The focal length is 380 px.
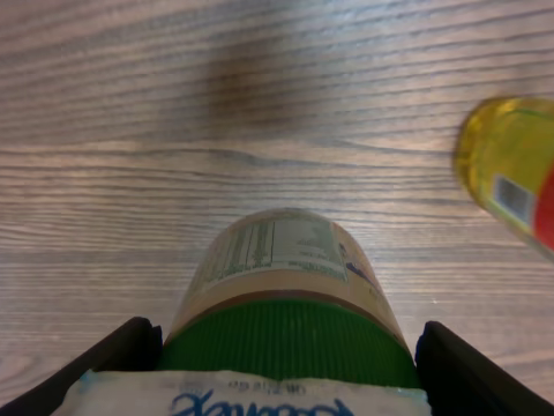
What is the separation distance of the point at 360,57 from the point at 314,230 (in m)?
0.128

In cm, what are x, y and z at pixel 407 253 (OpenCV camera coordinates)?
(8.8, 3.0, 24.8)

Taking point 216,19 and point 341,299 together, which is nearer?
point 341,299

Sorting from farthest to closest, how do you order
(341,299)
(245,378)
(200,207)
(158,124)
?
(200,207)
(158,124)
(341,299)
(245,378)

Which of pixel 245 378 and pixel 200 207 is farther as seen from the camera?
pixel 200 207

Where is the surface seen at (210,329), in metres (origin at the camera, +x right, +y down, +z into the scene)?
(-0.014, 0.025, 0.077)

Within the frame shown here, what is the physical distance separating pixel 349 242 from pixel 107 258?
18.9cm

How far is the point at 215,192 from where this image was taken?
23.4 centimetres

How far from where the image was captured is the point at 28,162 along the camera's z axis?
22.9 cm

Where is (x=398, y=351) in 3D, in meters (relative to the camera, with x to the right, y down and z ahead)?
(0.027, 0.031, 0.081)

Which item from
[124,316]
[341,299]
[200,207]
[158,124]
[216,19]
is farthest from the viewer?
[124,316]

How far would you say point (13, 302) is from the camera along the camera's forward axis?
27.0 cm

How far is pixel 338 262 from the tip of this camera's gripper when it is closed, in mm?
25

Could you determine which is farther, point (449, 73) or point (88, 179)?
point (88, 179)

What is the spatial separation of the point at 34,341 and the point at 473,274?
12.77 inches

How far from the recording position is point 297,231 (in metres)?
0.112

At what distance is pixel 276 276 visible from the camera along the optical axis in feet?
0.287

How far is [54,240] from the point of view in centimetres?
25.0

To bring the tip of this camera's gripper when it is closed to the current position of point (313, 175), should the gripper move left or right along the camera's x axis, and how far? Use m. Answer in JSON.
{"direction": "right", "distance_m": 0.021}

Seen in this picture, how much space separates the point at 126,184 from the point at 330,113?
13.1 cm

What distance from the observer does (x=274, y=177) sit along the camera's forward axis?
0.753ft

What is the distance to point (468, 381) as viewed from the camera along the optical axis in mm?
66

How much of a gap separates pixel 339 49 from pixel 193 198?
0.122 metres

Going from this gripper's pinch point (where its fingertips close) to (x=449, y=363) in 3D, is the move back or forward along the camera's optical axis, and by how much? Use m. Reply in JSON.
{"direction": "back", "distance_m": 0.022}

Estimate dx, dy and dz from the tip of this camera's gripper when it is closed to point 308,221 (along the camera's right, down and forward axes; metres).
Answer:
(0.010, -0.030, 0.028)

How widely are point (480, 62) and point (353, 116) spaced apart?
74 millimetres

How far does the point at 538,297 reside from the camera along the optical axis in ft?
0.853
